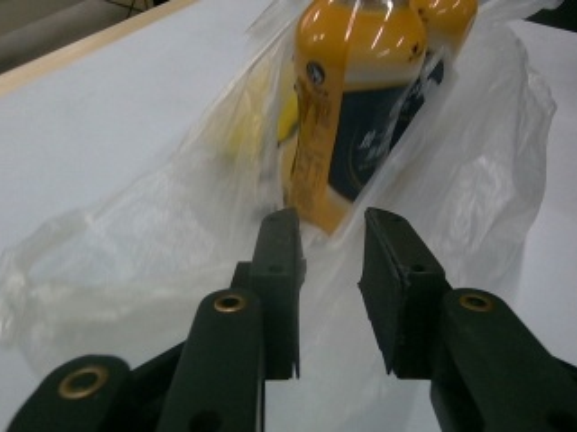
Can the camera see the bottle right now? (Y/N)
Y

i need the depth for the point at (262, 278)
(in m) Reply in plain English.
Looks like 0.077 metres.

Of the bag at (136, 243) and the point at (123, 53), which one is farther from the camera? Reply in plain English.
The point at (123, 53).

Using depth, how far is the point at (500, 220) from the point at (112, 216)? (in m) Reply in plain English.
Estimated: 0.261 metres.

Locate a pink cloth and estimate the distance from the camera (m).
I can't answer that: there isn't a pink cloth in the photo.

